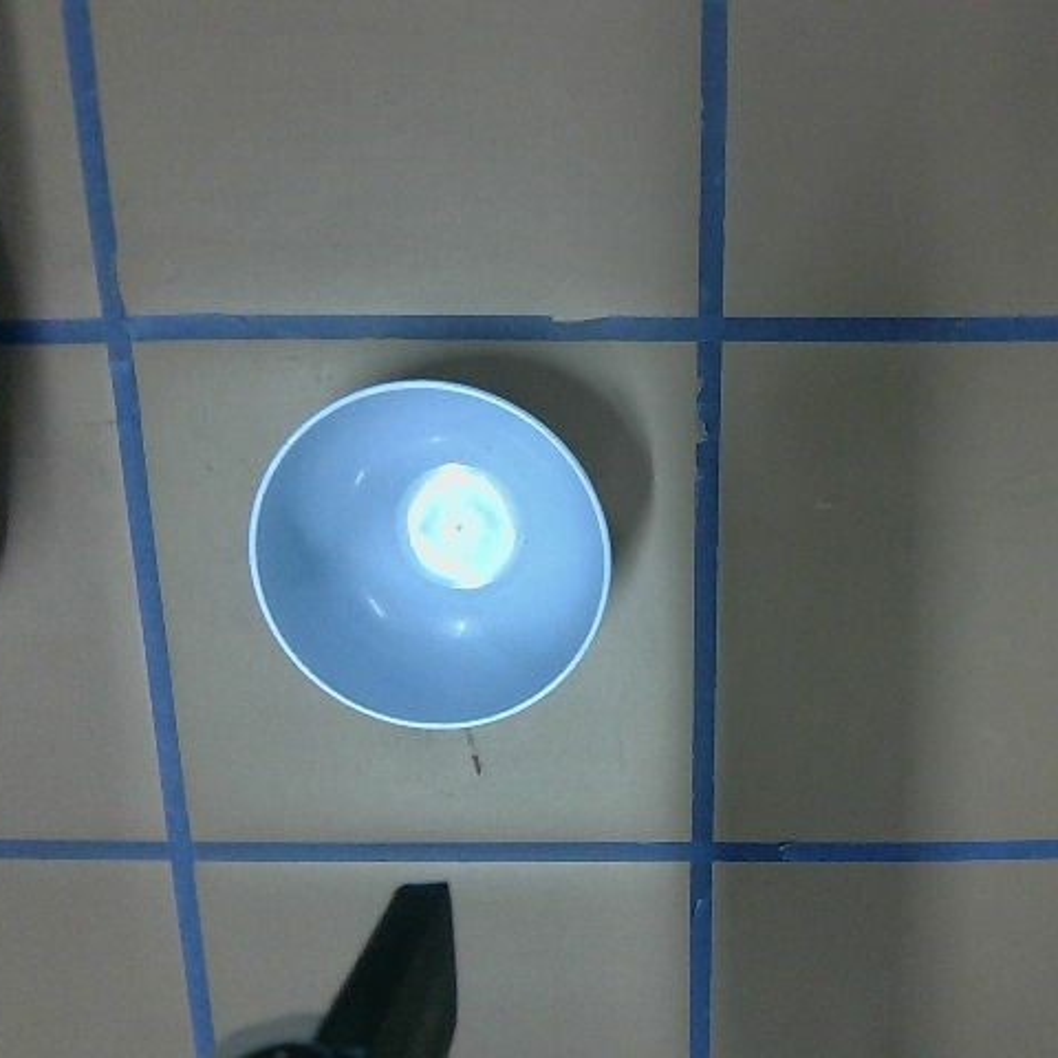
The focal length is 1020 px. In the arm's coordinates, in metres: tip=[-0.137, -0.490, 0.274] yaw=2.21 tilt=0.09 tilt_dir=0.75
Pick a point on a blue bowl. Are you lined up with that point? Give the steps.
Blue bowl: pixel (435, 563)
Spot straight below the gripper: (704, 532)
Gap right in the image ≈ -0.114 m
Gap up in the image ≈ -0.010 m
Image right, in the arm's axes = (cos(yaw), sin(yaw)) = (cos(2.21), sin(2.21)) = (-0.597, 0.803)
Image up, in the arm's axes = (-sin(yaw), cos(yaw)) = (-0.803, -0.597)
Move = gap right × image right + gap up × image up = -0.114 × (-0.597, 0.803) + (-0.010) × (-0.803, -0.597) = (0.076, -0.086) m
Goal = tip + move = (-0.137, -0.490) + (0.076, -0.086) = (-0.061, -0.576) m
Length of the move = √(0.076² + (-0.086)²) = 0.115 m
Lined up (within 0.02 m)? 0.115 ≥ 0.02, so no
